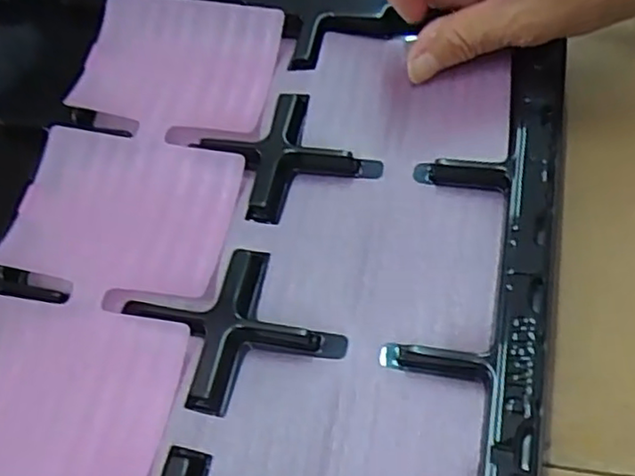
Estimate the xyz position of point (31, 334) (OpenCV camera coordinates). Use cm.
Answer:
(-11.0, 3.7, 25.9)

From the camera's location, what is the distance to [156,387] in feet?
0.807

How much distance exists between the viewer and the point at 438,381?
242 mm

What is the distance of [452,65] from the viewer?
0.306 metres

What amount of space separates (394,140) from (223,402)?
13.4 cm

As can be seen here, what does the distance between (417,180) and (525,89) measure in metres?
0.062

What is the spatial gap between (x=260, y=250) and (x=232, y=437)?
0.077 metres

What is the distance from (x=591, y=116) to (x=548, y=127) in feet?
0.216

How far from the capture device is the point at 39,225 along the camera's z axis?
0.928ft

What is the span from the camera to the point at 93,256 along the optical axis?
0.274 meters

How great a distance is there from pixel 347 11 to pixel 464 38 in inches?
2.56

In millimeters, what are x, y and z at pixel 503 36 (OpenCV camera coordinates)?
(80, -87, 287)

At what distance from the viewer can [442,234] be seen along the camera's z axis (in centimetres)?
27.1

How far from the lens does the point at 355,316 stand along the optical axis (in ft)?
0.848

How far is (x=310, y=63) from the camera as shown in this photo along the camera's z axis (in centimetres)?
31.7

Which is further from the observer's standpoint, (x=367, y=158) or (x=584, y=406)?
(x=367, y=158)

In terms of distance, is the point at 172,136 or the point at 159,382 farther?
the point at 172,136

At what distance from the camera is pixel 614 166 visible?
12.60 inches

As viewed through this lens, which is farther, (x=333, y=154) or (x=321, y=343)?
(x=333, y=154)

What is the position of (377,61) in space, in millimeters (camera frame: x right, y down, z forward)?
(29, -85, 322)
